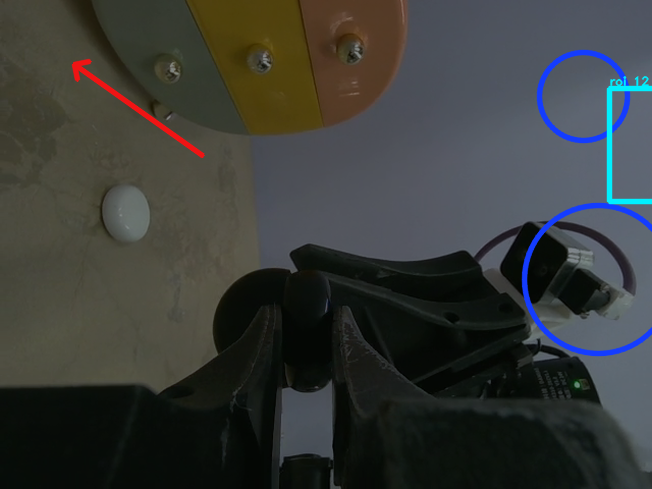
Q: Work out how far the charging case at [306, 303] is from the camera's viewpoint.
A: 127 millimeters
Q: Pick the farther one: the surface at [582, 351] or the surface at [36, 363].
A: the surface at [582, 351]
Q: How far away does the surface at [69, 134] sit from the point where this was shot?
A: 290 millimeters
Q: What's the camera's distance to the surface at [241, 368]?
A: 86 millimeters
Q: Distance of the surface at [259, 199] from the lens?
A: 796 millimeters
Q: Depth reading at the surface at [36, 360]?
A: 253 millimeters
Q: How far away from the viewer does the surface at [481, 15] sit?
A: 734 millimeters
